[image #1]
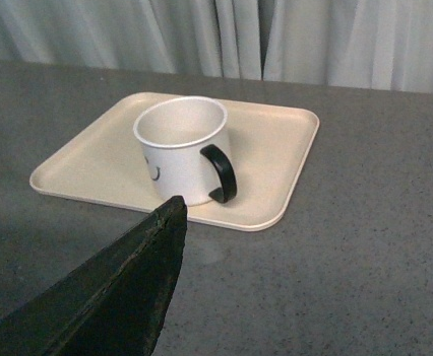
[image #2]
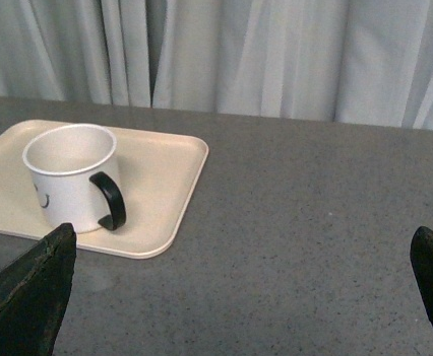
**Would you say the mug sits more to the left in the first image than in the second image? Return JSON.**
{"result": "no"}

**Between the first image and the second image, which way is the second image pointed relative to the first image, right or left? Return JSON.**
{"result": "right"}

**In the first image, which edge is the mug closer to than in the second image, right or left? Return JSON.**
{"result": "right"}

